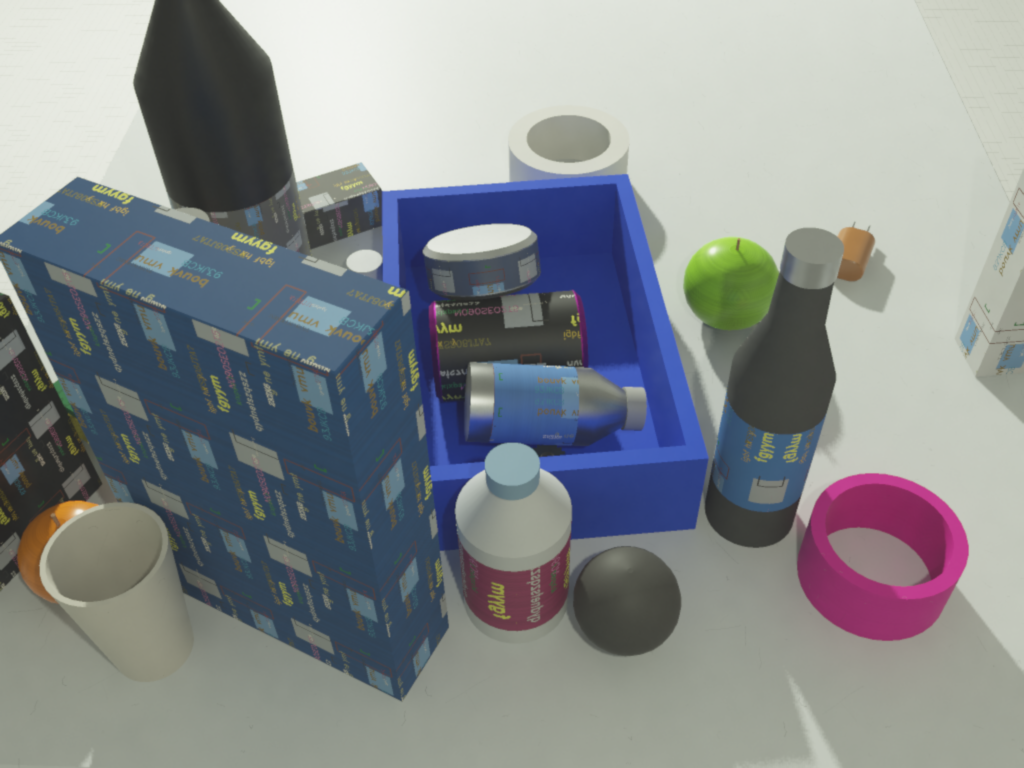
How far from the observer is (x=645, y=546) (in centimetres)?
69.1

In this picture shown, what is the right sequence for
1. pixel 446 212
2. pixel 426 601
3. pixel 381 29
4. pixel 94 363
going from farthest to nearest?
pixel 381 29 > pixel 446 212 > pixel 426 601 > pixel 94 363

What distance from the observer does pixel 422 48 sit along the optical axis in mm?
1143

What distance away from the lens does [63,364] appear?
1.730ft

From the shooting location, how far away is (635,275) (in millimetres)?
787

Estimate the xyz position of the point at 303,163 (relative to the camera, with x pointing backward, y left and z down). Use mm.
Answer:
(-998, 199, -211)

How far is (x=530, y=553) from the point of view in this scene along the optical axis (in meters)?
0.58

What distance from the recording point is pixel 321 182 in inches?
35.81

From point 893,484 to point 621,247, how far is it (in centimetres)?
29.3

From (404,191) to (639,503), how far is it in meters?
0.33

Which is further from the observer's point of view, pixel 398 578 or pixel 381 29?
pixel 381 29

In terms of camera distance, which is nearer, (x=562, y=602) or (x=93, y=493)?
(x=562, y=602)

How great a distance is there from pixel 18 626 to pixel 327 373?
0.37 metres

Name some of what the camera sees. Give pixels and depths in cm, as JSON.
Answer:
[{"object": "charger", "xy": [855, 252], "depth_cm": 86.0}, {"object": "bottle", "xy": [547, 405], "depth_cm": 68.7}]

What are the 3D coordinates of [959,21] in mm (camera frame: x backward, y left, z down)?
(-2506, -1074, -870)

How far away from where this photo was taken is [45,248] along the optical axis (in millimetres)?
471

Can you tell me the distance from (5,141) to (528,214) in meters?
1.80

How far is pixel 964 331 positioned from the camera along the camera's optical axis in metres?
0.80
